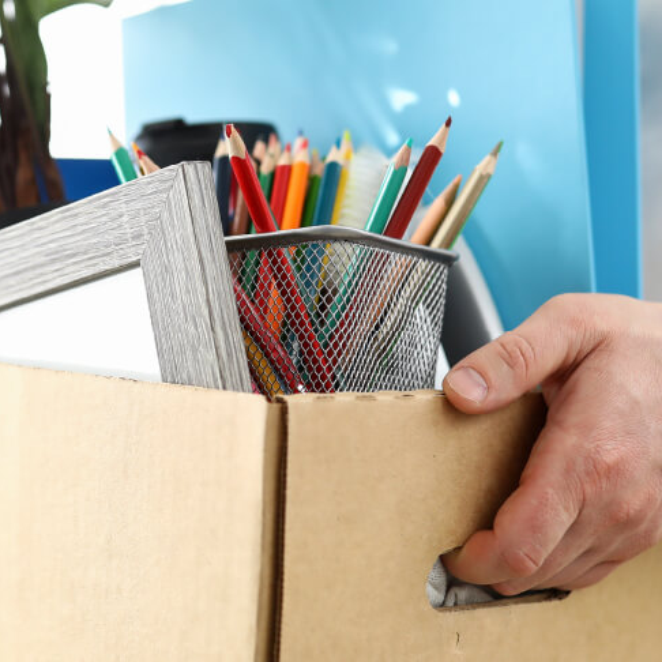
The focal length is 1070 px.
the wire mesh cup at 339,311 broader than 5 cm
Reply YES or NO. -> YES
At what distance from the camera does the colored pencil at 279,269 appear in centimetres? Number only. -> 46.9
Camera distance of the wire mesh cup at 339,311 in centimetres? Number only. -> 47.1
